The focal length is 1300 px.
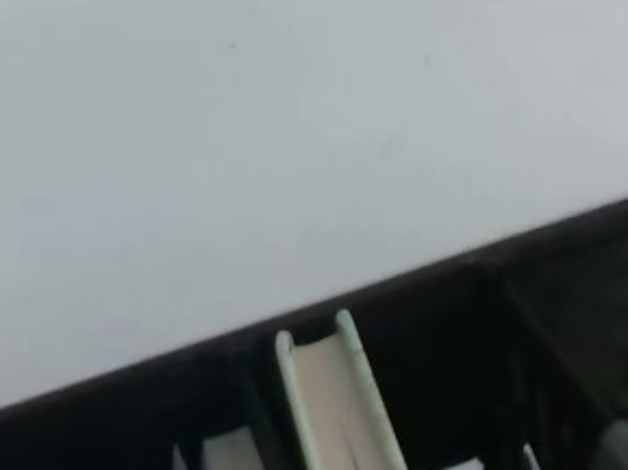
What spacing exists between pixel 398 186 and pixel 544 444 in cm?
8.8

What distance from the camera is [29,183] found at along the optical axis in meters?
0.314

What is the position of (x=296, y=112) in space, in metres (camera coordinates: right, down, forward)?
(-0.004, -0.032, 0.333)

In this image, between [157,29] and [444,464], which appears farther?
[444,464]

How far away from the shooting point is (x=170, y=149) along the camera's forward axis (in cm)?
32.4

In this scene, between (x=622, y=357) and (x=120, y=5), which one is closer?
(x=120, y=5)

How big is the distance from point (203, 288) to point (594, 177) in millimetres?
123

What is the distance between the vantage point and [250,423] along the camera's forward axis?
1.193 ft

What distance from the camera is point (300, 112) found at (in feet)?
1.096

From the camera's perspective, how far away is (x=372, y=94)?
0.340 meters

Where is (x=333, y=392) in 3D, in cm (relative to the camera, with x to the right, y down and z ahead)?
(0.5, 4.2, 35.4)

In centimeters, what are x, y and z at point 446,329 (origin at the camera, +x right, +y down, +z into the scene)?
(3.9, 2.8, 39.2)

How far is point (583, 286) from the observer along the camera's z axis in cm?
41.2

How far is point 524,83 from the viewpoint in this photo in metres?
0.360

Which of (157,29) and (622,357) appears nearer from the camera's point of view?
(157,29)

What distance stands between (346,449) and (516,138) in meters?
0.100

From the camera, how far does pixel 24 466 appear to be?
0.361 meters

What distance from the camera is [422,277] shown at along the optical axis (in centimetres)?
38.0

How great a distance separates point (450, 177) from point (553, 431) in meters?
0.078

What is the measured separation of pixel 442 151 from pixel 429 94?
21 millimetres
